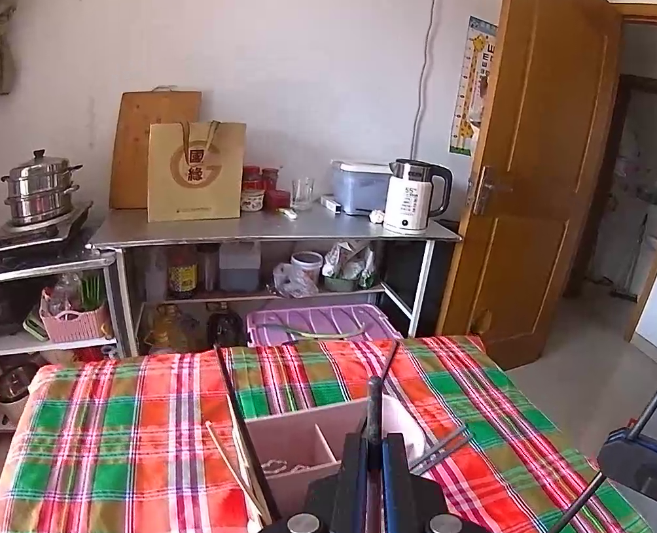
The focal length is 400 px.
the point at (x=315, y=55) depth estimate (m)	1.424
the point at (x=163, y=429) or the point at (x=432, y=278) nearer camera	point at (x=163, y=429)
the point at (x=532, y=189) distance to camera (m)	1.432
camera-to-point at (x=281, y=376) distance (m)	0.569
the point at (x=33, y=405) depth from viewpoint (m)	0.437
